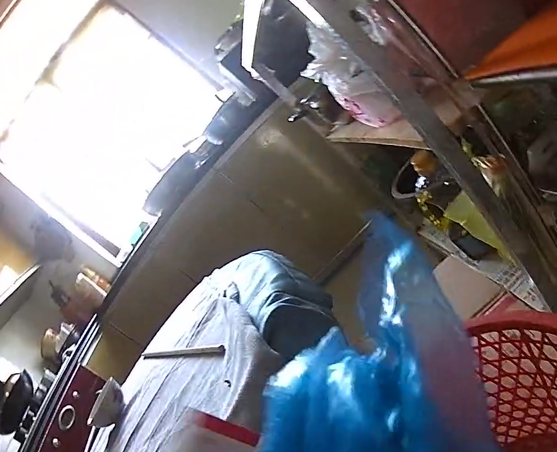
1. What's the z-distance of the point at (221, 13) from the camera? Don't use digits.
Two hundred two centimetres
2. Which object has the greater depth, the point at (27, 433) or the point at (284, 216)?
The point at (284, 216)
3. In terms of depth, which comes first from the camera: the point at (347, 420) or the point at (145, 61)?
The point at (347, 420)
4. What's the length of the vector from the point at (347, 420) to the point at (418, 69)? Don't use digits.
Fifty-eight centimetres
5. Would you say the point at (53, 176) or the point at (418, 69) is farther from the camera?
The point at (53, 176)
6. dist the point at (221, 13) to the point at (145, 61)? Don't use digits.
Forty-eight centimetres
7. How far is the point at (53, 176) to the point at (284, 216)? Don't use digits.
One hundred fifty-two centimetres
